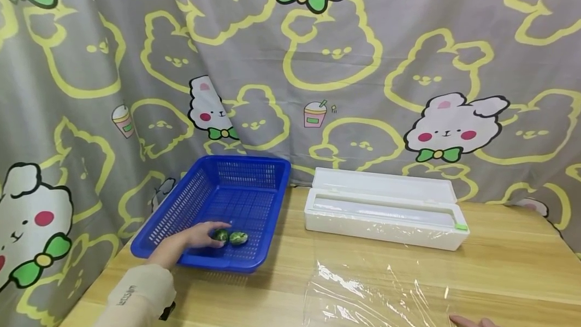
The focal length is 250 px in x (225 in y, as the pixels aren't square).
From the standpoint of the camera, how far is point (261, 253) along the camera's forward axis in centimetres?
46.3

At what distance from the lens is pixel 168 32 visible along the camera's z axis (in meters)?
0.54

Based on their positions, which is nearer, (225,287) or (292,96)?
(225,287)

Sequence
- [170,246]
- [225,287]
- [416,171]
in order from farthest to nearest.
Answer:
[416,171], [225,287], [170,246]

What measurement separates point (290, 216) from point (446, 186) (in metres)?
0.39

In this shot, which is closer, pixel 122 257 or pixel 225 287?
pixel 225 287

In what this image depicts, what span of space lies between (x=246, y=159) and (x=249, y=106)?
0.17 m

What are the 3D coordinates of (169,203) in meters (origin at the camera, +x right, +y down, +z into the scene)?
(-0.278, 0.102, 0.586)

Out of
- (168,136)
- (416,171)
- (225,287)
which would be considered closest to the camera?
(225,287)

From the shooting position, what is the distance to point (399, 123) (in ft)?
1.98

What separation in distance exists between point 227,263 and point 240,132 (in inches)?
13.96

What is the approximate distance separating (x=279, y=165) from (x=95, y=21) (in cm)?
49.8

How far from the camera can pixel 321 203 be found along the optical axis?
1.973 feet

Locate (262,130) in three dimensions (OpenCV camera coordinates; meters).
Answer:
(-0.072, -0.095, 0.657)

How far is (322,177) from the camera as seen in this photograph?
2.122 feet

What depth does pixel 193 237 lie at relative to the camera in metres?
0.49

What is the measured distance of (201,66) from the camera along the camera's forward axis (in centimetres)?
57.4

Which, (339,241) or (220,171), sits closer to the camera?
(339,241)

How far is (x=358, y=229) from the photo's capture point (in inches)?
22.25

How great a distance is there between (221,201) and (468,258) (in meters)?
0.61

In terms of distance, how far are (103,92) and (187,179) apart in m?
0.27

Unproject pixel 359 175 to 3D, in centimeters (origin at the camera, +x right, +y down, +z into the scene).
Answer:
(17.5, 3.4, 64.1)

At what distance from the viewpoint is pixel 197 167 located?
689 mm
